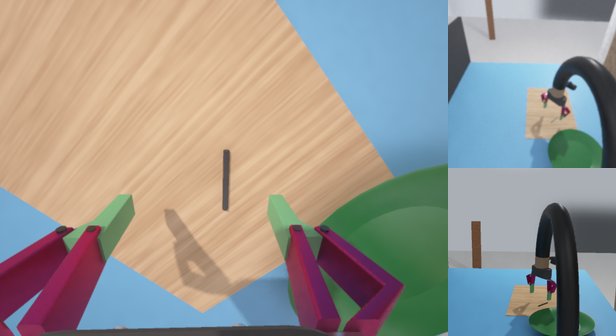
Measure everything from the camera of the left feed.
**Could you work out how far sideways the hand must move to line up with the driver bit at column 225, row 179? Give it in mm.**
Probably 19 millimetres to the right.

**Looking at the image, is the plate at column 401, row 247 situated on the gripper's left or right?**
right

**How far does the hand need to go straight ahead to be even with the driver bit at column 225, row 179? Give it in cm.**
3 centimetres in the pointing direction.

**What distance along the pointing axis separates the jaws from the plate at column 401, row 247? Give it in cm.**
The plate at column 401, row 247 is 3 centimetres ahead.

